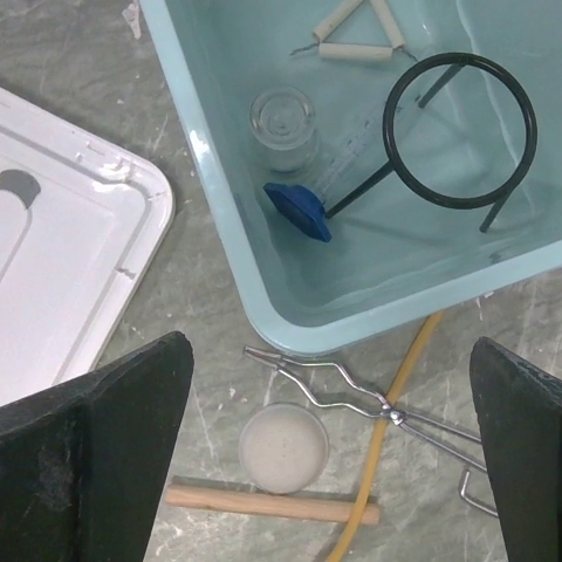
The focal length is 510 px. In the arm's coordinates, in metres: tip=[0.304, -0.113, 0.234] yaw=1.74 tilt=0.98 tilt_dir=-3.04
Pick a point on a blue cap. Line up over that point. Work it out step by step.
Blue cap: pixel (297, 201)
Going straight down, the gripper lands at: (317, 338)
Error right in the picture ≈ -0.011 m
Error up in the picture ≈ 0.086 m
Picture right, in the arm's axes = (cos(yaw), sin(yaw)) = (cos(1.74), sin(1.74)) = (-0.168, 0.986)
Picture up, in the arm's axes = (-sin(yaw), cos(yaw)) = (-0.986, -0.168)
Move = error right × picture right + error up × picture up = -0.011 × (-0.168, 0.986) + 0.086 × (-0.986, -0.168) = (-0.083, -0.025) m
Target = tip + move = (0.304, -0.113) + (-0.083, -0.025) = (0.221, -0.138) m
Length of the move = √((-0.083)² + (-0.025)²) = 0.087 m
Already lined up (within 0.02 m)? 0.087 ≥ 0.02, so no
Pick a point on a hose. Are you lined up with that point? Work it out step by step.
Hose: pixel (404, 368)
Going straight down, the gripper lands at: (317, 338)
Error right in the picture ≈ 0.070 m
Error up in the picture ≈ -0.023 m
Picture right, in the arm's axes = (cos(yaw), sin(yaw)) = (cos(1.74), sin(1.74)) = (-0.168, 0.986)
Picture up, in the arm's axes = (-sin(yaw), cos(yaw)) = (-0.986, -0.168)
Move = error right × picture right + error up × picture up = 0.070 × (-0.168, 0.986) + (-0.023) × (-0.986, -0.168) = (0.011, 0.073) m
Target = tip + move = (0.304, -0.113) + (0.011, 0.073) = (0.315, -0.040) m
Length of the move = √(0.011² + 0.073²) = 0.074 m
Lined up (within 0.02 m)? 0.074 ≥ 0.02, so no
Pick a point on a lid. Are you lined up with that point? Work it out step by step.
Lid: pixel (14, 213)
Going straight down, the gripper lands at: (317, 338)
Error right in the picture ≈ -0.211 m
Error up in the picture ≈ 0.083 m
Picture right, in the arm's axes = (cos(yaw), sin(yaw)) = (cos(1.74), sin(1.74)) = (-0.168, 0.986)
Picture up, in the arm's axes = (-sin(yaw), cos(yaw)) = (-0.986, -0.168)
Move = error right × picture right + error up × picture up = -0.211 × (-0.168, 0.986) + 0.083 × (-0.986, -0.168) = (-0.046, -0.222) m
Target = tip + move = (0.304, -0.113) + (-0.046, -0.222) = (0.258, -0.335) m
Length of the move = √((-0.046)² + (-0.222)²) = 0.227 m
Lined up (within 0.02 m)? 0.227 ≥ 0.02, so no
